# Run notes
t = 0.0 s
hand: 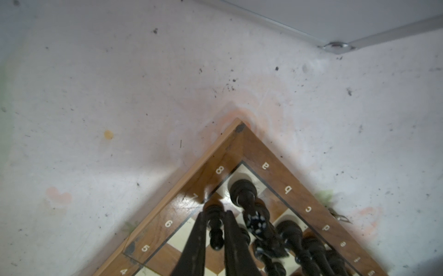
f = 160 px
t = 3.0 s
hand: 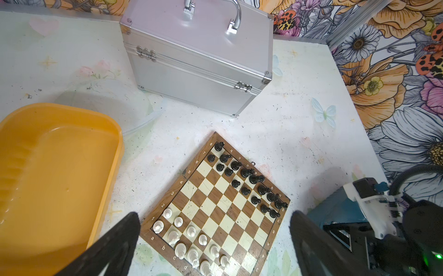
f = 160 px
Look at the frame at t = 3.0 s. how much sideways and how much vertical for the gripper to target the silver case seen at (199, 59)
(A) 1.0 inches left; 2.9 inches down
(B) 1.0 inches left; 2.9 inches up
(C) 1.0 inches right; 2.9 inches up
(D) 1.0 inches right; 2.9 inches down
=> B
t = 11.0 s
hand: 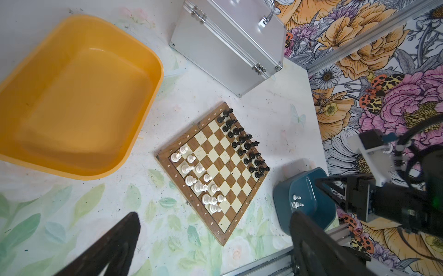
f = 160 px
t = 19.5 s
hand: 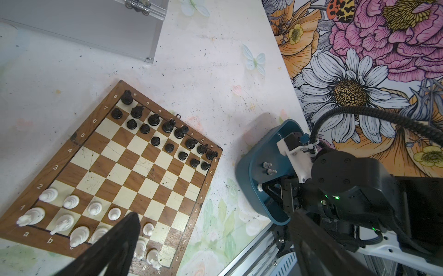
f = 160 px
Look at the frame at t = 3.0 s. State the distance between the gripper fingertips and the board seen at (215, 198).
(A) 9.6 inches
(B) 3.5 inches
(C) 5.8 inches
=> A
